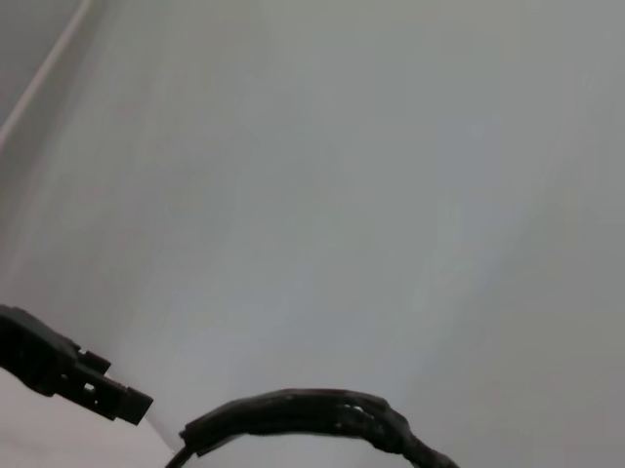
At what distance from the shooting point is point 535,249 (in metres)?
0.47

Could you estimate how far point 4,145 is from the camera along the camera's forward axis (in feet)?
3.32

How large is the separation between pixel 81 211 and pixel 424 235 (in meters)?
0.53

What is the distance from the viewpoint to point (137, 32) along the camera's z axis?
928mm

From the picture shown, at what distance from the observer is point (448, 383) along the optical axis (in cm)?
46.9

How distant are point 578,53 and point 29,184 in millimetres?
809

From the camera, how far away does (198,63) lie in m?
0.81

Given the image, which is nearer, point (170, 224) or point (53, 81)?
point (170, 224)

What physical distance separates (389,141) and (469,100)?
0.09 meters

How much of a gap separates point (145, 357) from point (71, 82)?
544 mm

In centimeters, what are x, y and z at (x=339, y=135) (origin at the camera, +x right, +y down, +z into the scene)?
(2.1, -10.7, 62.8)

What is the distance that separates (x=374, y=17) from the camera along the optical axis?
25.75 inches

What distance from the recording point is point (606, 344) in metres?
0.41

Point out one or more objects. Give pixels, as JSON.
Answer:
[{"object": "black arched handle", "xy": [312, 413]}]

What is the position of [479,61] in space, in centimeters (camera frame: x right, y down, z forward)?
(15.2, -16.4, 56.3)

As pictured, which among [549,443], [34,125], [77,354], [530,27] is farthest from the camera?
[34,125]

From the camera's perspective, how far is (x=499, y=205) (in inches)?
19.77

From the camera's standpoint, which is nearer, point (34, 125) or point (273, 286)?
point (273, 286)
